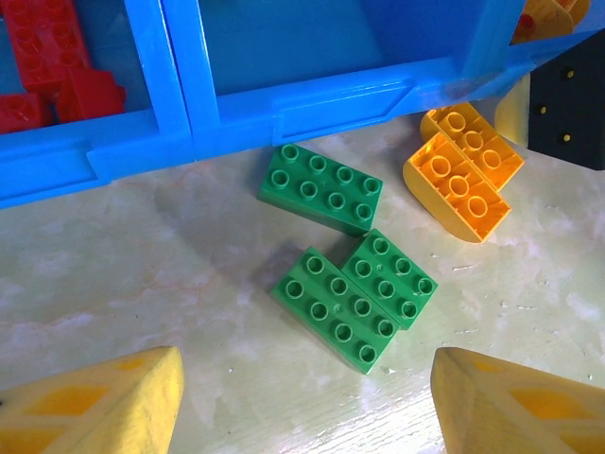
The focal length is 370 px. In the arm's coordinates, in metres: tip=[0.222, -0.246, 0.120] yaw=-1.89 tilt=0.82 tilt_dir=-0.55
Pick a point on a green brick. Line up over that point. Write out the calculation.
Green brick: at (305, 183)
Spot straight below the gripper: (259, 337)
Gap right in the image ~ 0.018 m
Gap up in the image ~ 0.077 m
Image right, in the arm's axes = (cos(yaw), sin(yaw)) = (cos(-1.89), sin(-1.89)) = (-0.314, -0.949)
Image up, in the arm's axes = (-sin(yaw), cos(yaw)) = (0.949, -0.314)
Move = gap right * image right + gap up * image up = 0.018 * (-0.314, -0.949) + 0.077 * (0.949, -0.314) = (0.067, -0.041) m
New position = tip + move = (0.222, -0.246) + (0.067, -0.041) = (0.289, -0.287) m
Distance to move = sqrt(0.067**2 + (-0.041)**2) = 0.079 m
Lined up before moving (within 0.02 m)? 0.079 >= 0.02, so no
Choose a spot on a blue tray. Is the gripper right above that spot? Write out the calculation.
Blue tray: at (58, 160)
Spot straight below the gripper: (259, 337)
Gap right in the image ~ -0.090 m
Gap up in the image ~ 0.068 m
Image right, in the arm's axes = (cos(yaw), sin(yaw)) = (cos(-1.89), sin(-1.89)) = (-0.314, -0.949)
Image up, in the arm's axes = (-sin(yaw), cos(yaw)) = (0.949, -0.314)
Move = gap right * image right + gap up * image up = -0.090 * (-0.314, -0.949) + 0.068 * (0.949, -0.314) = (0.093, 0.064) m
New position = tip + move = (0.222, -0.246) + (0.093, 0.064) = (0.315, -0.182) m
Distance to move = sqrt(0.093**2 + 0.064**2) = 0.113 m
Lined up (within 0.02 m)? 0.113 >= 0.02, so no
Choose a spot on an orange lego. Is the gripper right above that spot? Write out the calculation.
Orange lego: at (441, 179)
Spot straight below the gripper: (259, 337)
Gap right in the image ~ 0.101 m
Gap up in the image ~ 0.091 m
Image right, in the arm's axes = (cos(yaw), sin(yaw)) = (cos(-1.89), sin(-1.89)) = (-0.314, -0.949)
Image up, in the arm's axes = (-sin(yaw), cos(yaw)) = (0.949, -0.314)
Move = gap right * image right + gap up * image up = 0.101 * (-0.314, -0.949) + 0.091 * (0.949, -0.314) = (0.055, -0.124) m
New position = tip + move = (0.222, -0.246) + (0.055, -0.124) = (0.277, -0.370) m
Distance to move = sqrt(0.055**2 + (-0.124)**2) = 0.136 m
Lined up (within 0.02 m)? 0.136 >= 0.02, so no
